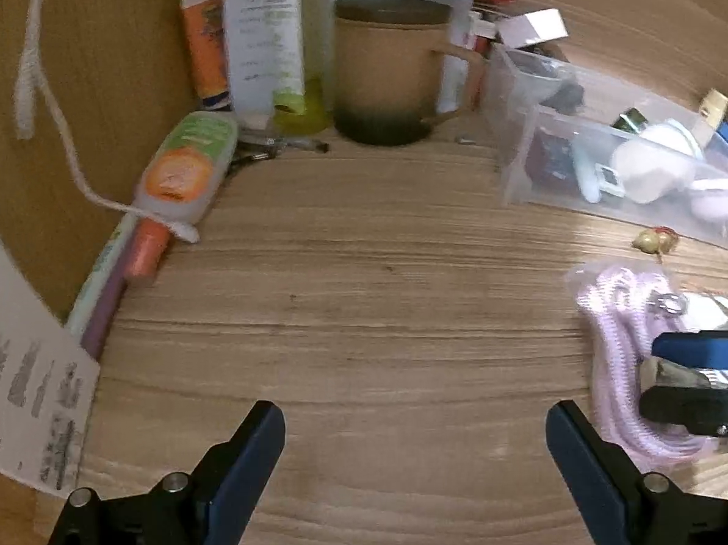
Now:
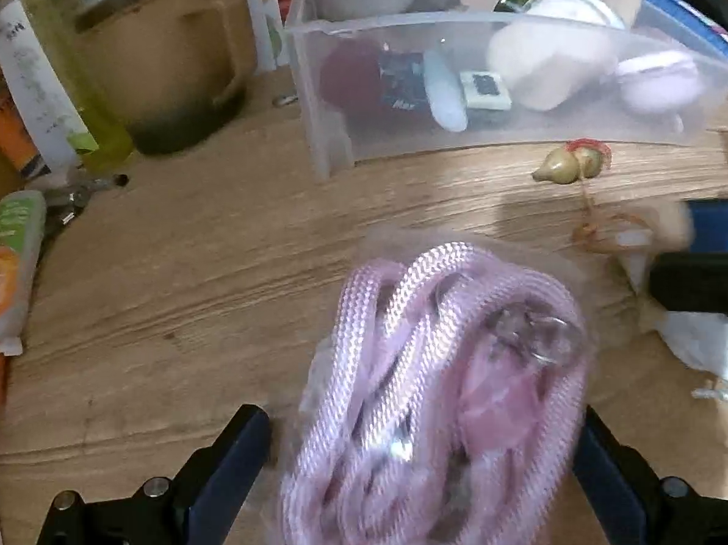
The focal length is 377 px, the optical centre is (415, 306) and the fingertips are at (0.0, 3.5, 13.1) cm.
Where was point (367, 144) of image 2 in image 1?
[535, 193]
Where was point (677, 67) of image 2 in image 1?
out of view
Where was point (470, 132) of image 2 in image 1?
[596, 205]
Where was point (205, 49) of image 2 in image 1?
[432, 80]
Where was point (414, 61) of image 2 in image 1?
[563, 145]
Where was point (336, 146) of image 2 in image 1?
[520, 188]
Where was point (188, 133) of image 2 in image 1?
[388, 136]
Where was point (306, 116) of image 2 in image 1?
[514, 163]
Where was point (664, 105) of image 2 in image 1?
[717, 216]
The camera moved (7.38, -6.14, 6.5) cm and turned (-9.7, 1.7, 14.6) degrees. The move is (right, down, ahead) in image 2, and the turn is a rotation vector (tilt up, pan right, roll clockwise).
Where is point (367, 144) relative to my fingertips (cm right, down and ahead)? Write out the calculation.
Match in image 1: (535, 193)
Lens distortion: too large to triangulate
Depth ≈ 16.0 cm
Right of the camera ≈ -2.2 cm
Down from the camera ≈ -7.4 cm
From the fingertips = (right, down, depth) - fingertips = (-2.2, -7.4, 16.0) - (0.0, 3.5, 13.1) = (-2.2, -10.9, 2.9) cm
Between the fingers? no
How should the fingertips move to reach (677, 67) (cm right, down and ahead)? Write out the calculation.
Match in image 1: out of view, so can't triangulate
Depth ≈ 13.1 cm
Right of the camera ≈ 13.8 cm
Down from the camera ≈ -12.6 cm
From the fingertips = (right, down, depth) - fingertips = (13.8, -12.6, 13.1) - (0.0, 3.5, 13.1) = (13.8, -16.1, 0.0) cm
Between the fingers? no
